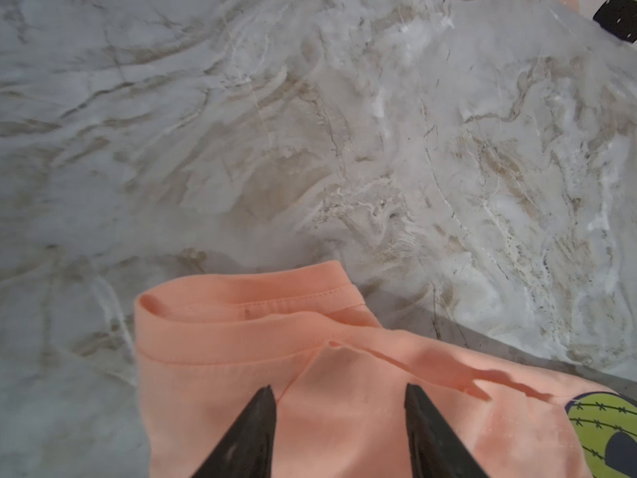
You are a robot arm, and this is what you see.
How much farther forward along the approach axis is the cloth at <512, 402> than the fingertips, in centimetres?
About 3.4 centimetres, forward only.

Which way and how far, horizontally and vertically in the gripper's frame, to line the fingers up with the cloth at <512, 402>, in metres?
Shift 0.095 metres to the right and 0.047 metres down.

